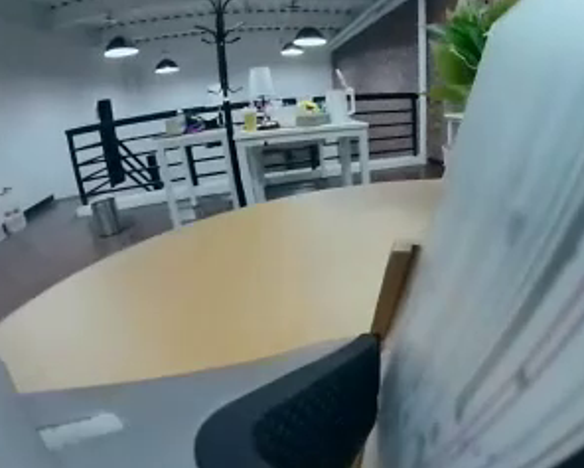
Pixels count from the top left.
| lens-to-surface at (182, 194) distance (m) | 3.81 |
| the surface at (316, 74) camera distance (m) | 5.30 |
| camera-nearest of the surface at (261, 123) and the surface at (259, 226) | surface at (259, 226) |
